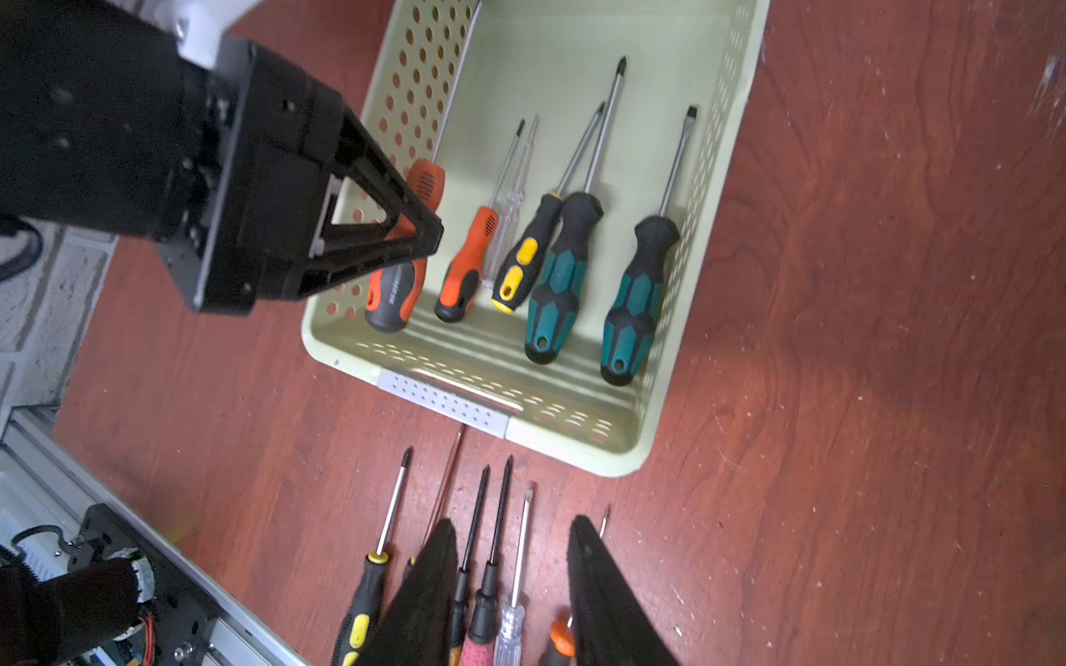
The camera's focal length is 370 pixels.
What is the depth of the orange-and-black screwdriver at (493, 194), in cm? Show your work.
Physical size ≈ 16.0 cm
Edges: (446, 322), (521, 119)
Apparent size = √((521 − 446)² + (322 − 119)²) = 216 px
Distance = focal length × physical size / apparent size = 370 × 16.0 / 216 = 27.4 cm
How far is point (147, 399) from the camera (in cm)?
39.3
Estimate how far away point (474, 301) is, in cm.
28.8
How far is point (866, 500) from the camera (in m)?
0.20
